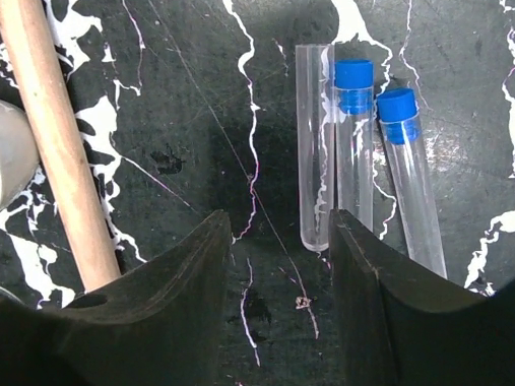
Going to the tube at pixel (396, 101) and then back again, does the gripper move rightward first, in the camera's view? -> Yes
Which side edge, right or left, would the tube leave the frame through if it took the shortest horizontal path out? -> Right
